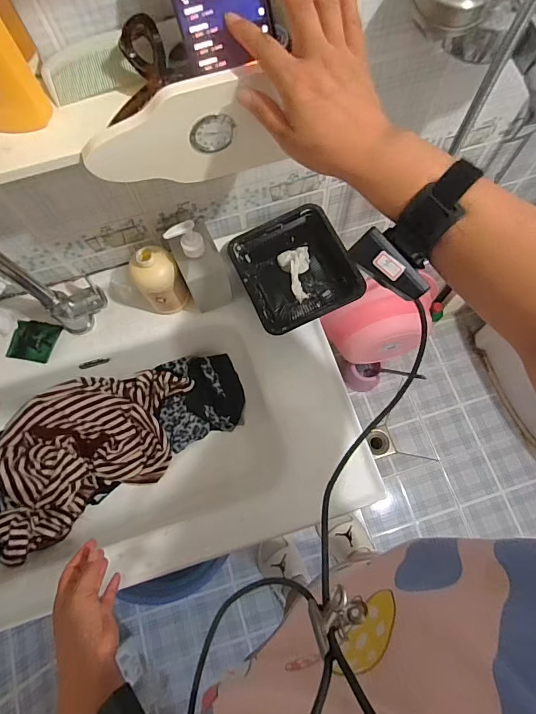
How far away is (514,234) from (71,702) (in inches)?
21.94

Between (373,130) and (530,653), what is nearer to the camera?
(530,653)

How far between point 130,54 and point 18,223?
0.318 metres

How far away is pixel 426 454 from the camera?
4.558ft

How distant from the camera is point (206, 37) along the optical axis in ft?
1.152

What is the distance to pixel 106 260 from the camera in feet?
2.332

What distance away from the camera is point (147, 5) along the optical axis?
380 millimetres

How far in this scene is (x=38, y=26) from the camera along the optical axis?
1.229ft

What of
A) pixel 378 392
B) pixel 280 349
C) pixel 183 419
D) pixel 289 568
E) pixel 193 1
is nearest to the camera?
pixel 193 1

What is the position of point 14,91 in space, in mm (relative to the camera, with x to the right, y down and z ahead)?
(-214, -224, 354)

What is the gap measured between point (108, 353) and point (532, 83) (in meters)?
0.723

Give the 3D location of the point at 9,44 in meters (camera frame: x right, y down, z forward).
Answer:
(-0.202, -0.245, 0.328)

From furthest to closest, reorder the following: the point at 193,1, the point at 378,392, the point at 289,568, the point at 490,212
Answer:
the point at 378,392
the point at 289,568
the point at 193,1
the point at 490,212

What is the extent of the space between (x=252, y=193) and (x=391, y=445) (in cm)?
102.4

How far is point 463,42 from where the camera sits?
0.464 meters

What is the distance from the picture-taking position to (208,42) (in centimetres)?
35.4

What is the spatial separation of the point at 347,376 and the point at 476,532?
2.043ft

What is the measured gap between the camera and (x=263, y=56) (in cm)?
32.4

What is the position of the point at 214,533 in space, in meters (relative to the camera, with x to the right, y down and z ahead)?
(-0.081, 0.268, 0.637)

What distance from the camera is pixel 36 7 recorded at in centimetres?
36.3

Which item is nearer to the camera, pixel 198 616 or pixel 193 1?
pixel 193 1

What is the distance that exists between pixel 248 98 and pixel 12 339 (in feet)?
1.943

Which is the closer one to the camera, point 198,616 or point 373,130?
point 373,130
